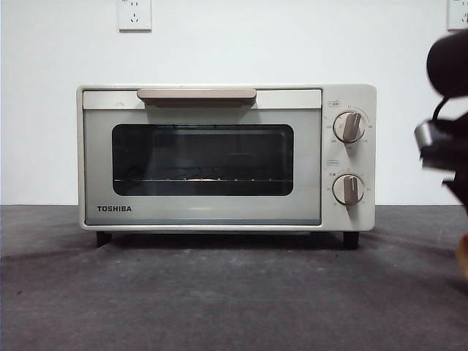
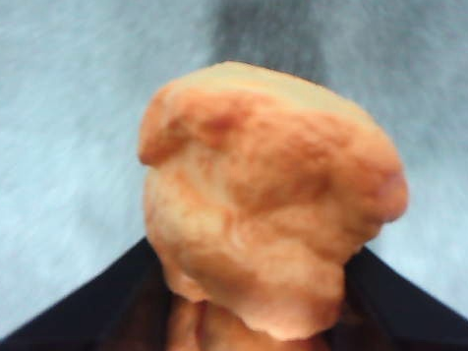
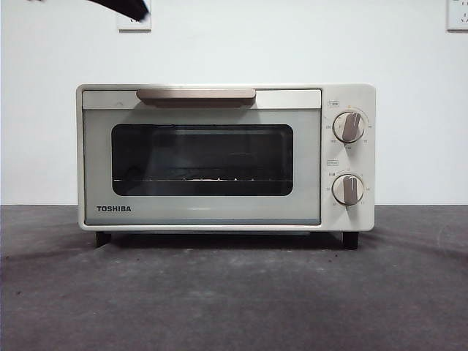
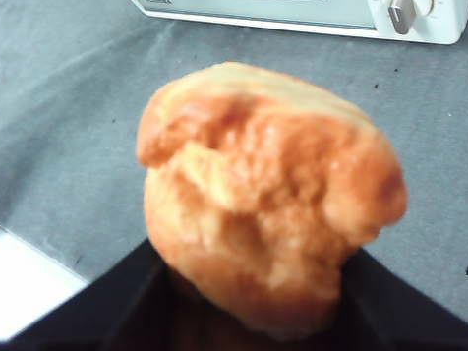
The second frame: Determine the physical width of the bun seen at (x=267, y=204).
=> roughly 4.6 centimeters
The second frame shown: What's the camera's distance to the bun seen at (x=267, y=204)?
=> Roughly 7.7 centimeters from the viewpoint.
